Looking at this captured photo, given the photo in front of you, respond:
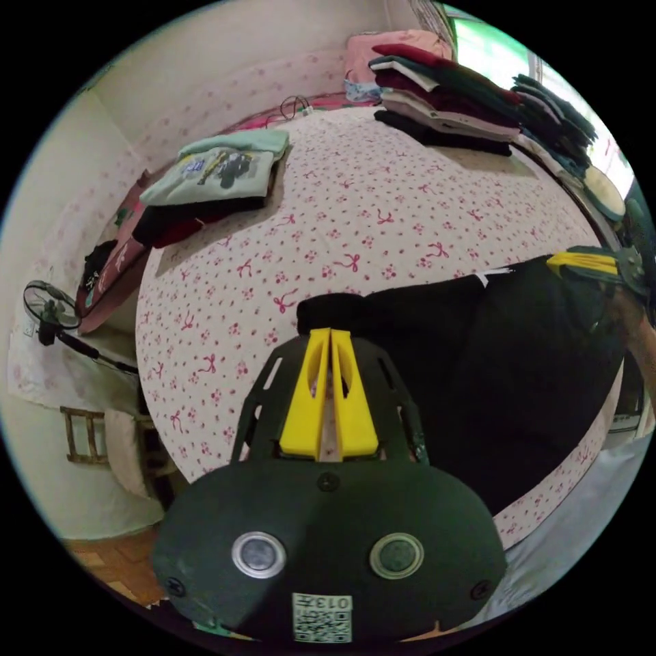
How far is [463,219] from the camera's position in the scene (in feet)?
0.914

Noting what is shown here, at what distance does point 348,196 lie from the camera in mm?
332

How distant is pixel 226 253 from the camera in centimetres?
34.0

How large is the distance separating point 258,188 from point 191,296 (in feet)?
0.834

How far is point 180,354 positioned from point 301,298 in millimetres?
252

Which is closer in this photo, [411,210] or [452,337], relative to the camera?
[452,337]

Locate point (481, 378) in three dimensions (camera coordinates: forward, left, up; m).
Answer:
(0.166, -0.161, -0.049)

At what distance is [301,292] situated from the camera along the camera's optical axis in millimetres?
281

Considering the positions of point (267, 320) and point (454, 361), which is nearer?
point (454, 361)

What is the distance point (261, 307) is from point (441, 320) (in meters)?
0.255

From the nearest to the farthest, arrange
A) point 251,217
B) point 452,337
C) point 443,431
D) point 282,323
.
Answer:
point 443,431, point 452,337, point 282,323, point 251,217

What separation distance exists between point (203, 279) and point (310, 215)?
24.8 centimetres

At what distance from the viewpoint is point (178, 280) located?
1.149 ft

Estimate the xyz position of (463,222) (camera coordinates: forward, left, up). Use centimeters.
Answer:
(27.6, -24.9, 20.8)

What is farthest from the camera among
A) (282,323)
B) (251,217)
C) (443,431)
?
(251,217)

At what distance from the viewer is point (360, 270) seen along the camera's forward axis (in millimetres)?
277

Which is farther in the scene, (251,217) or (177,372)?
(251,217)

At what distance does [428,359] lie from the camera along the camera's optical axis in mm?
200

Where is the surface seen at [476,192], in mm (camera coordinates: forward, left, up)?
(297, -338, 328)

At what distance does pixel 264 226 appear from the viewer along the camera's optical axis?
34.3 cm

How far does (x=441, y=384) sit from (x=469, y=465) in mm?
97

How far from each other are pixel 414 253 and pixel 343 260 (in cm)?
11.4

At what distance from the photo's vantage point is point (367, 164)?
366mm
